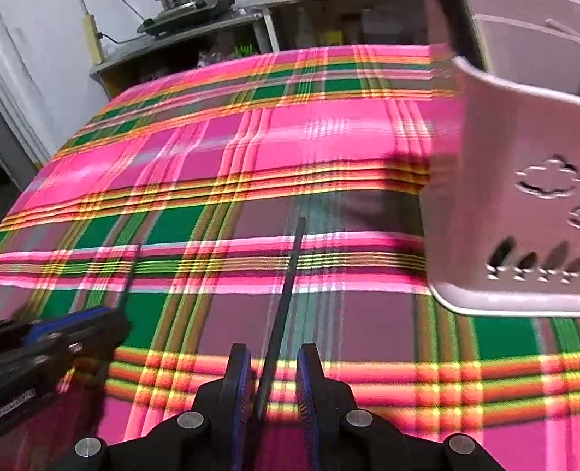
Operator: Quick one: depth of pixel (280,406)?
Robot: 13.1 cm
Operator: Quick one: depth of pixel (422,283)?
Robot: 16.0 cm
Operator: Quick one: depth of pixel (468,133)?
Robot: 9.6 cm
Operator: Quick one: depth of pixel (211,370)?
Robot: 14.9 cm
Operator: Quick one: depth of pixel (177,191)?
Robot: 25.7 cm
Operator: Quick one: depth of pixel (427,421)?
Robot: 11.3 cm
